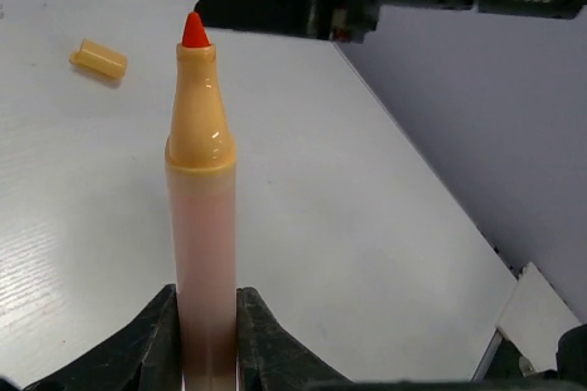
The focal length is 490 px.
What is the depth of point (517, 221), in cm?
69.4
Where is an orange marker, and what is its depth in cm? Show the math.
Pixel: (199, 150)
Opposite edges: (172, 220), (234, 220)
Apparent span = 234 - 172 = 62 px
Real span ≈ 1.3 cm
Distance = focal length * real span / apparent span = 490 * 1.3 / 62 = 10.3 cm
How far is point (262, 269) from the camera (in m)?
0.416
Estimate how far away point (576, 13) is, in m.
0.231
